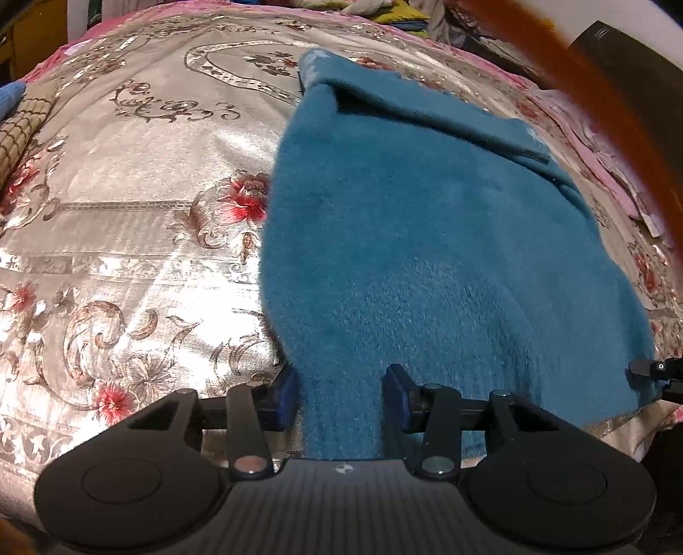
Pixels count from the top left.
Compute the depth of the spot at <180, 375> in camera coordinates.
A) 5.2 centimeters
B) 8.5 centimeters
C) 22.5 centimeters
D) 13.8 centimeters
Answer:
D
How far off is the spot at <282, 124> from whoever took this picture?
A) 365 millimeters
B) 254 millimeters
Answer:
B
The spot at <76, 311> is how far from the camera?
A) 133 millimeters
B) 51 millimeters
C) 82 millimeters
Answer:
A
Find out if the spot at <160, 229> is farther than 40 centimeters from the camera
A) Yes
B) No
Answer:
B
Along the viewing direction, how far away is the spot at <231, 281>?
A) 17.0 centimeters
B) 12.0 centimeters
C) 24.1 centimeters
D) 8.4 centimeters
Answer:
A
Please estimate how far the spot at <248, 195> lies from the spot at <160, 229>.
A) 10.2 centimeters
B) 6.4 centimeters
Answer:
B
